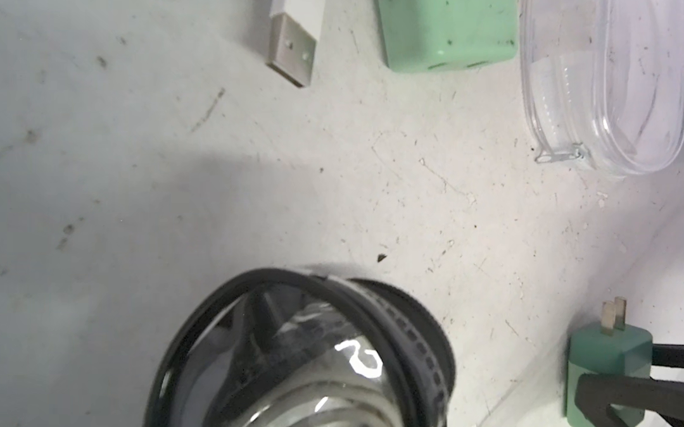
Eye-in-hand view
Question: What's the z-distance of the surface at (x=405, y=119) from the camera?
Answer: The surface at (x=405, y=119) sits about 14.4 centimeters away.

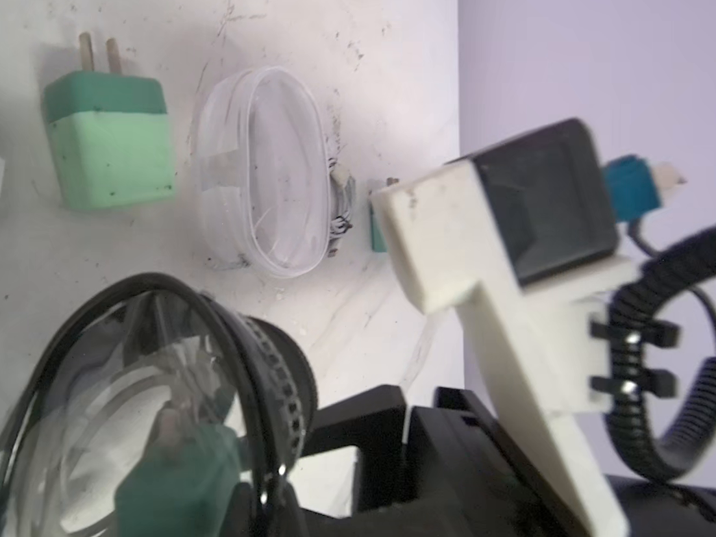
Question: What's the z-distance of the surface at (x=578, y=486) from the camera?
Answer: The surface at (x=578, y=486) sits about 10.9 centimeters away.

